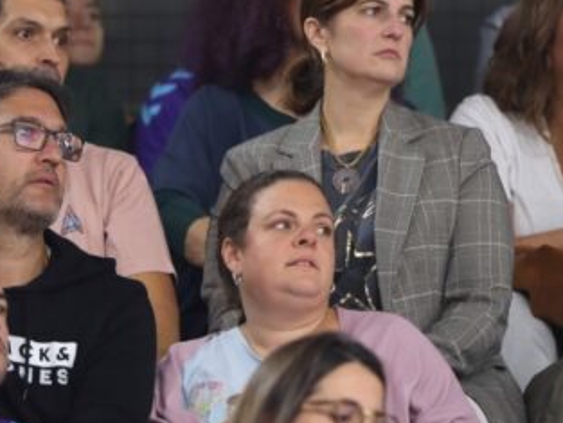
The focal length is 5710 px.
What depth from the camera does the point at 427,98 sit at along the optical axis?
1689 centimetres

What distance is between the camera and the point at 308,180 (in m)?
13.1

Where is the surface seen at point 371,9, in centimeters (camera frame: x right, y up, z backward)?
(23, 51, -1449)

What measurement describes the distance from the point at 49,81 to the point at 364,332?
1447mm

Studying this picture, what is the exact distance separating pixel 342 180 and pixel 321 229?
1508mm

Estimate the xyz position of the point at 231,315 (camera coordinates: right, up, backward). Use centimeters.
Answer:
(-12, -25, -1365)

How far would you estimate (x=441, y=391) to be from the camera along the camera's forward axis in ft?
42.0

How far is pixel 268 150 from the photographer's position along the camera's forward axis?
47.8ft

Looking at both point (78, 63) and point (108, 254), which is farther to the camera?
point (78, 63)

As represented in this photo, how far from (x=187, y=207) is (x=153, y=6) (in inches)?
213

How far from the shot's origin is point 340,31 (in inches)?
573

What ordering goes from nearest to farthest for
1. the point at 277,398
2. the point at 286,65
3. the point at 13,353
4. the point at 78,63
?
the point at 277,398 < the point at 13,353 < the point at 286,65 < the point at 78,63

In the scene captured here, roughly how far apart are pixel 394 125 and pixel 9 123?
1242 millimetres

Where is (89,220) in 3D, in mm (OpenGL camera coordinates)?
(-490, -23, -14541)

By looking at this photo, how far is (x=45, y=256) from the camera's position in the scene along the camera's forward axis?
1352cm

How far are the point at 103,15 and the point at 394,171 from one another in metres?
6.56

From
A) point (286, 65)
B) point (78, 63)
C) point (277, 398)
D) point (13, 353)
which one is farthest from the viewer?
point (78, 63)

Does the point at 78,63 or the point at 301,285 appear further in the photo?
the point at 78,63

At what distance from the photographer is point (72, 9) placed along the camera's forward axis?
19.2 metres

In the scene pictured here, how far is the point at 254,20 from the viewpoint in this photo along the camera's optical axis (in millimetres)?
15764

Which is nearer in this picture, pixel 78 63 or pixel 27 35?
pixel 27 35

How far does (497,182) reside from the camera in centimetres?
1441

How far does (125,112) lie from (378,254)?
5248 millimetres
